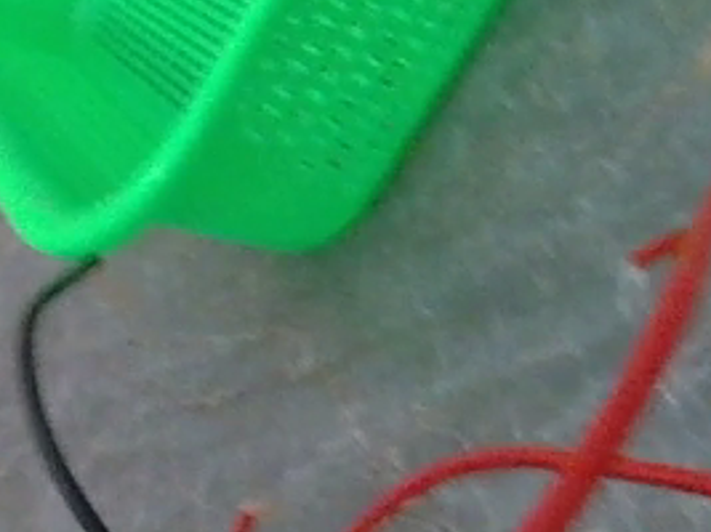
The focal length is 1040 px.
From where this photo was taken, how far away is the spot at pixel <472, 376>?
304 millimeters.
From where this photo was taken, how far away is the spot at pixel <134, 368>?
425 millimeters.
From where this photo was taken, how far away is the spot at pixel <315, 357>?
352 millimeters.
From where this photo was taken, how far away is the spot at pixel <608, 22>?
320 millimeters.
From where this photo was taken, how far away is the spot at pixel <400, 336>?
328 millimeters.
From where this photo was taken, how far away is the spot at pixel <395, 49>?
320 millimeters.
